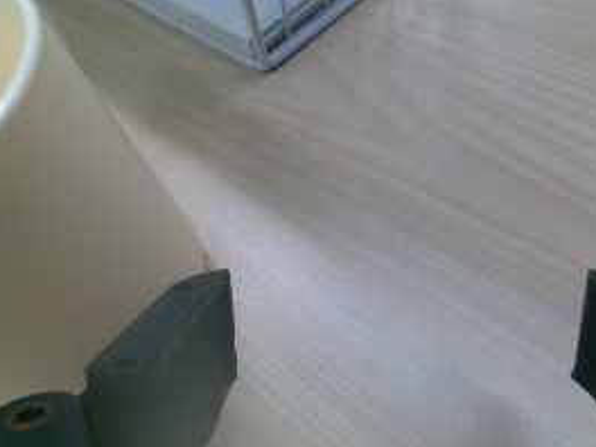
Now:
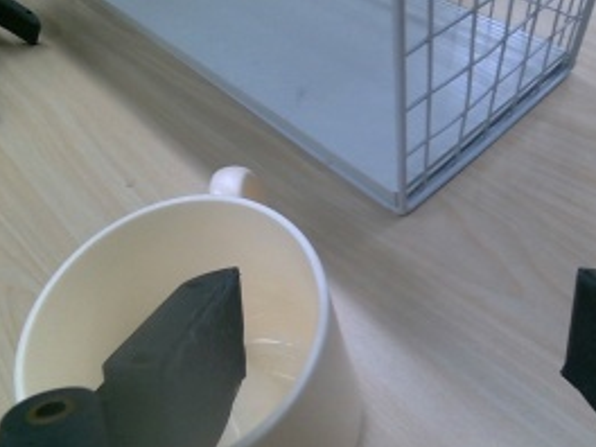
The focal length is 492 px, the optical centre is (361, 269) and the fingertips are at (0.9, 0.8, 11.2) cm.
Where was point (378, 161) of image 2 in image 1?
[231, 10]
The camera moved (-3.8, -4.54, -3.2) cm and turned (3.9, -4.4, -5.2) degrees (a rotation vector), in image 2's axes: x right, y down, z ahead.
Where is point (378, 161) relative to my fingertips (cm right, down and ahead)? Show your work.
Same point in image 1: (231, 10)
Lens distortion: small
Corrected for the turn = (231, 10) rotated by (-3.9, 4.4, 5.2) degrees = (295, 46)
Shift in y = 46 - 161 = -115 px
Pixels from centre = 46 - 269 = -223 px
Depth = (focal length × move down - pixels from centre × move ahead) / shift = (492 × (-4.54) - (-223) × (-3.2)) / (-115) = (-2233.68 - 713.6) / (-115) = -2947.28 / (-115) = 25.6 cm
Right of the camera = (x - centre x) × depth / focal length = (378 - 361) × 25.6 / 492 = 0.9 cm
Down from the camera = (y - centre y) × depth / focal length = (161 - 269) × 25.6 / 492 = -5.6 cm
Offset = (right, down, depth) - fingertips = (0.9, -5.6, 25.6) - (0.9, 0.8, 11.2) = (0.0, -6.4, 14.4) cm
Between the fingers? no
